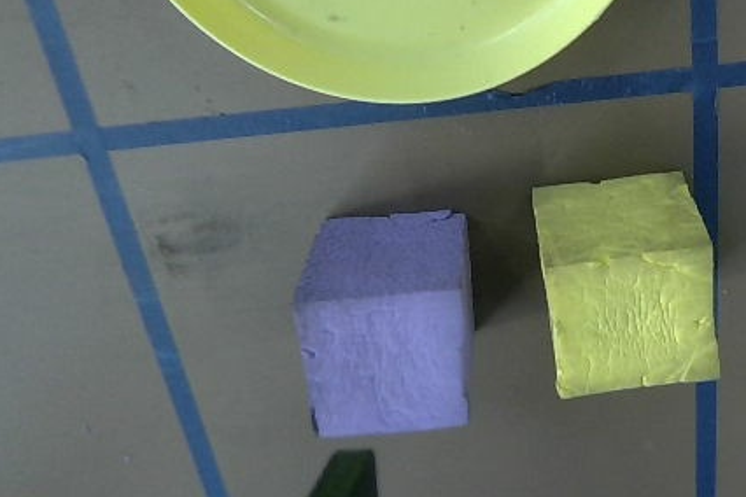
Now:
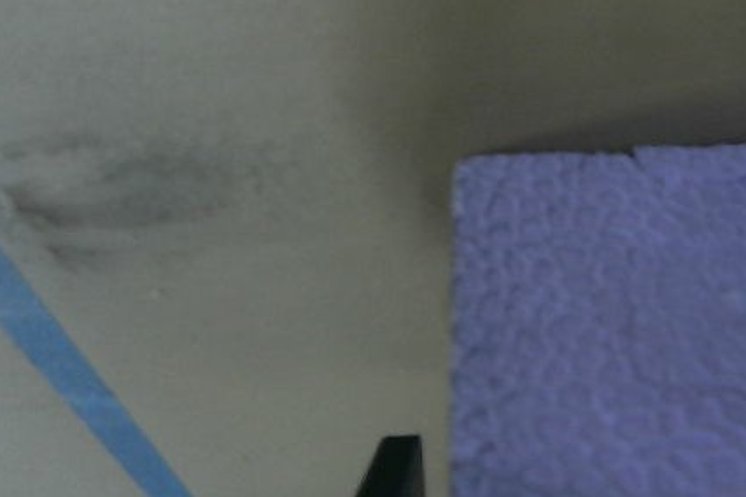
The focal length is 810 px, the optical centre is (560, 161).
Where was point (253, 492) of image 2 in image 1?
[236, 427]
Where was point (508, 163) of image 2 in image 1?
[342, 221]
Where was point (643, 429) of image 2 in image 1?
[359, 280]
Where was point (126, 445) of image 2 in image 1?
[178, 387]
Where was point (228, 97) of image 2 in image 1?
[242, 196]
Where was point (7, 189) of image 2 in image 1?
[156, 236]
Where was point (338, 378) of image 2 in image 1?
[280, 341]
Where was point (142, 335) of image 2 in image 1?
[196, 312]
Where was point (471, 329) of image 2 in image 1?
[313, 261]
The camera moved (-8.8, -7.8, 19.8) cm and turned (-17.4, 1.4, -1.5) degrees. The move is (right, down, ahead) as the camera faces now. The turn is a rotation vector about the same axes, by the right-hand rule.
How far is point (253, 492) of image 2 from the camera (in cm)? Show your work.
Match in image 1: (236, 427)
Lens distortion: small
Without the rotation = (236, 427) rotated by (17.4, -1.4, 1.5) degrees = (226, 165)
Parallax in y = 165 - 492 = -327 px
Pixels from centre = 165 - 161 = 4 px
Depth = (focal length * move down - pixels from centre * move ahead) / parallax = (810 * (-7.8) - 4 * 19.8) / (-327) = (-6318 - 79.2) / (-327) = -6397.2 / (-327) = 19.6 cm
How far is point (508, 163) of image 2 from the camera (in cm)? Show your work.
Match in image 1: (342, 221)
Lens distortion: small
Without the rotation = (342, 221) rotated by (17.4, -1.4, 1.5) degrees = (316, -35)
Parallax in y = -35 - 163 = -198 px
Pixels from centre = -35 - 161 = -196 px
Depth = (focal length * move down - pixels from centre * move ahead) / parallax = (810 * (-7.8) - (-196) * 19.8) / (-198) = (-6318 - (-3880.8)) / (-198) = -2437.2 / (-198) = 12.3 cm
